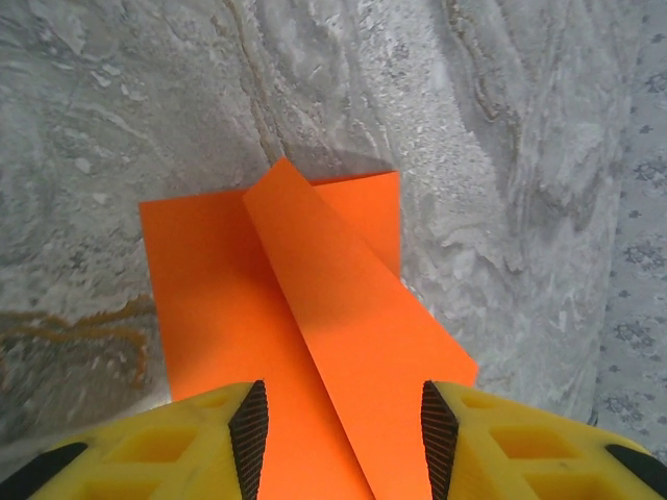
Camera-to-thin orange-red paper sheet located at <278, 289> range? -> It's roughly 11.5 centimetres from the lens.
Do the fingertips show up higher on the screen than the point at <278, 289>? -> No.
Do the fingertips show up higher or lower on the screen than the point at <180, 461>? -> In the frame, the fingertips appear higher than the point at <180, 461>.
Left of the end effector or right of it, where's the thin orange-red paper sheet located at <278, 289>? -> I'd say left.
